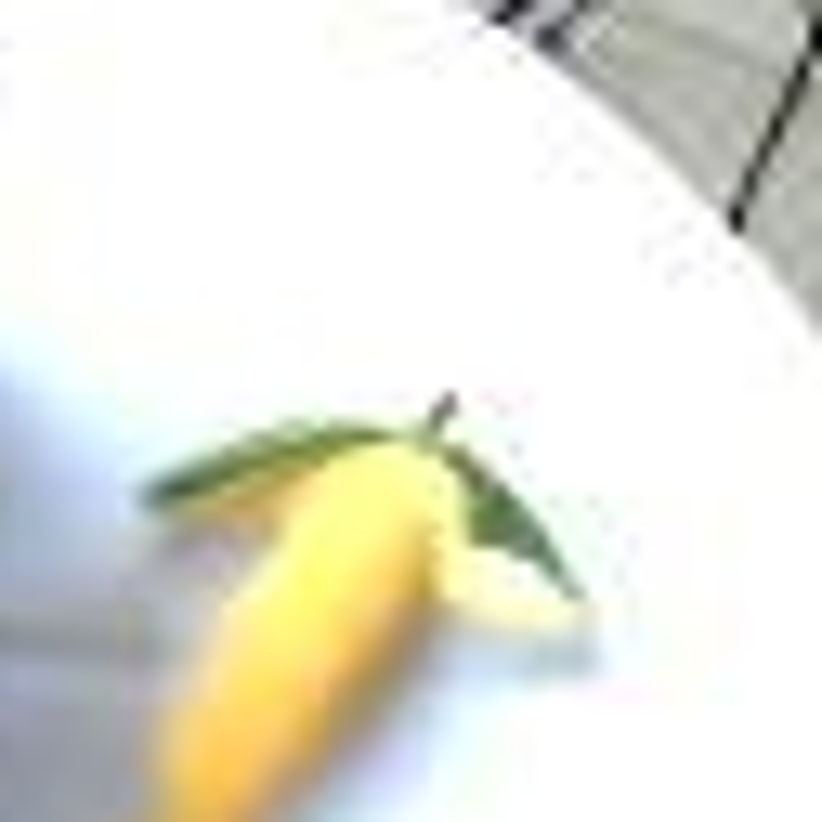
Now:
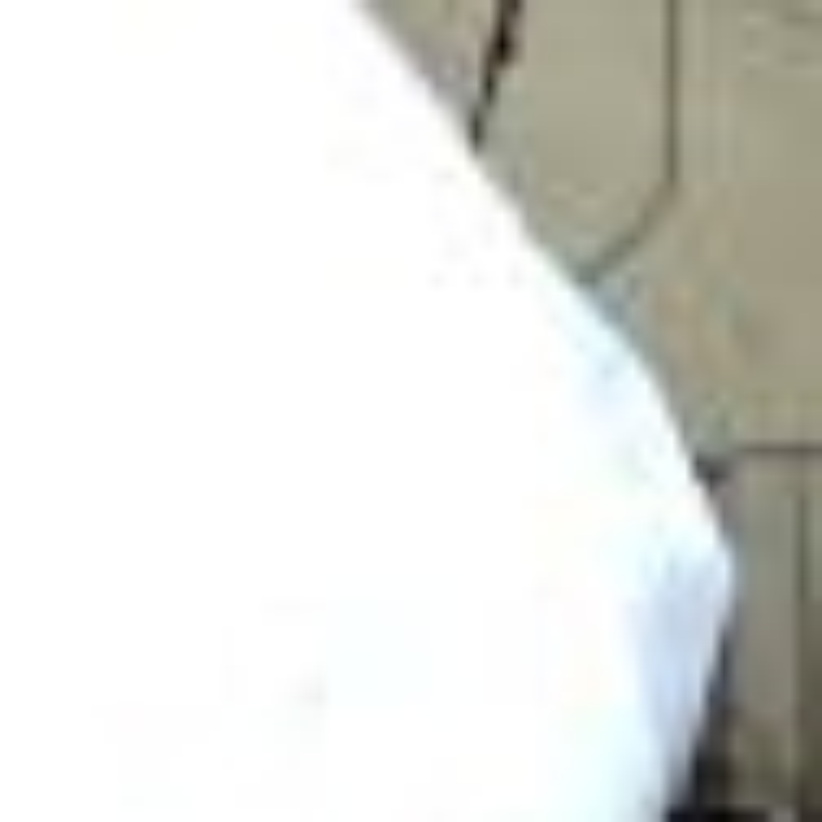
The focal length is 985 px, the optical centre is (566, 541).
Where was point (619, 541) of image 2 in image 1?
out of view
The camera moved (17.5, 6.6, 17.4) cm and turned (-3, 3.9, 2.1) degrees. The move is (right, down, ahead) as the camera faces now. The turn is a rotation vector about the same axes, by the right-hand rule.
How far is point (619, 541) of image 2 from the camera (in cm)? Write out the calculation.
In image 1: out of view, so can't triangulate
Depth ≈ 41.6 cm
